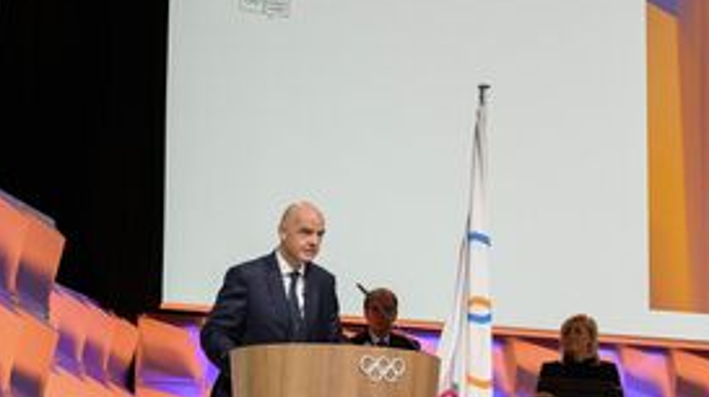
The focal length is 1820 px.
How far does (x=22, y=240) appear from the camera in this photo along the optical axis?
7.43 metres

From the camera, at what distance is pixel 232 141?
30.9 feet

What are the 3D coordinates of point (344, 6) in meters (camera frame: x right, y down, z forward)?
(-0.05, -1.02, 9.75)

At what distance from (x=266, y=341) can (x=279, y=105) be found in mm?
3313

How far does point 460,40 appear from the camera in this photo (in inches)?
396

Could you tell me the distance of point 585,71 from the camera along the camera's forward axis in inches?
408

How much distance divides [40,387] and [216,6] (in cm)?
268

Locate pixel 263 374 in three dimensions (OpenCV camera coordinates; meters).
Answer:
(-0.27, 0.53, 5.53)

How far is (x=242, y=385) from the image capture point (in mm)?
5607

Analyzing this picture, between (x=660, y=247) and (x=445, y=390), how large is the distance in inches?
160

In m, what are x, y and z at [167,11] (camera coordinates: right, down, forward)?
(-0.94, -0.95, 9.38)

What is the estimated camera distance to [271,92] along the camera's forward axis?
9517mm

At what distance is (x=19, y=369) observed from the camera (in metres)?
7.31

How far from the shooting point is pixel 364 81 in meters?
9.76

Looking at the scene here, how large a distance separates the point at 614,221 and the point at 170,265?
2.63m

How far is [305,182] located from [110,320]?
122 cm

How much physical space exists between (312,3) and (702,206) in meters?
2.65

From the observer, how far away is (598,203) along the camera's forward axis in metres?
10.3
